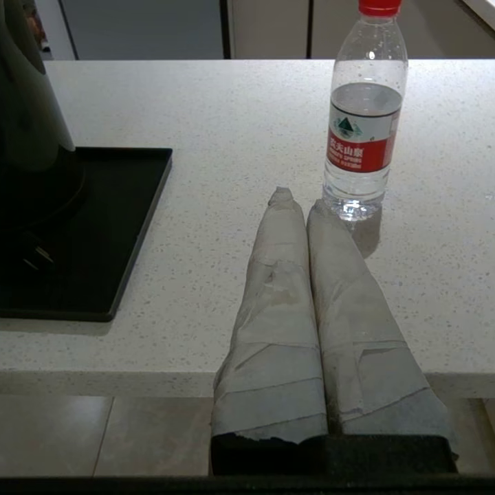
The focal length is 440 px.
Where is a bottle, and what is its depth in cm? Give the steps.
Pixel: (370, 73)
Endpoints: (330, 105), (399, 113)
Size in pixels = √((399 - 330)² + (113 - 105)²) = 69 px
True size ≈ 5.8 cm
Distance from the camera = focal length · true size / size in pixels = 440 · 5.8 / 69 = 37.0 cm
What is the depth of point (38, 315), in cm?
36.2
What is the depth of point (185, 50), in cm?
166.4
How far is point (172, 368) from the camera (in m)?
0.337
